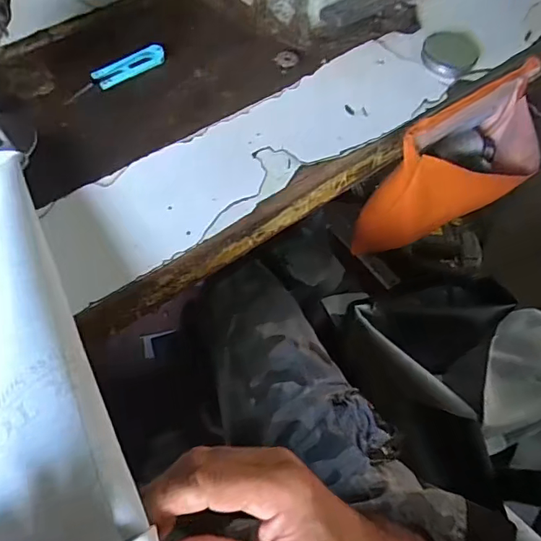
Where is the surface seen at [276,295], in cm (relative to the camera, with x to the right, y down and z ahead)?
(0.7, 2.8, 55.2)

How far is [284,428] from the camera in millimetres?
498

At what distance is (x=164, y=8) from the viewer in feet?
1.624

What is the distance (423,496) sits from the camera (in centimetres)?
46.2

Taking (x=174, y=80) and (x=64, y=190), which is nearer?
(x=64, y=190)

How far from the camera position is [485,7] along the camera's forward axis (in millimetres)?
562

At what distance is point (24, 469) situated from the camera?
0.813 ft

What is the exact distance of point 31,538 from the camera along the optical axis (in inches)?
9.32

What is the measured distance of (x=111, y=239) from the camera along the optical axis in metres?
0.365

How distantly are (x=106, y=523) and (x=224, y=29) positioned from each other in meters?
0.446

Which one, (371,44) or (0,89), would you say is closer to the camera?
(0,89)

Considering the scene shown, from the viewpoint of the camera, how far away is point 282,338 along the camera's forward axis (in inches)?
20.69

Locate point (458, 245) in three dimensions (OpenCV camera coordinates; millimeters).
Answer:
(421, -56, 1090)

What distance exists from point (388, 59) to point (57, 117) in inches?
12.53

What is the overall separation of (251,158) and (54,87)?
0.192 metres

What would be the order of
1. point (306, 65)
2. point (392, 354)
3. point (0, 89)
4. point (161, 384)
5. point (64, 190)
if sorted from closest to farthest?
point (64, 190) < point (0, 89) < point (306, 65) < point (392, 354) < point (161, 384)

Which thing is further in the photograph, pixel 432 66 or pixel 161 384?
pixel 161 384

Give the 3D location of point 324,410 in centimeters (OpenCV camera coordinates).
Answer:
(5.5, 14.3, 49.7)

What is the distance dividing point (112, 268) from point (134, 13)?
294 mm

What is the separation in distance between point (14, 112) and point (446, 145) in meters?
0.446

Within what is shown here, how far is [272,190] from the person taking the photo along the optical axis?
40.1cm

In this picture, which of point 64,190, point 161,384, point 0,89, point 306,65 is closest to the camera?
point 64,190

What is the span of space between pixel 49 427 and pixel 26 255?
0.385 ft
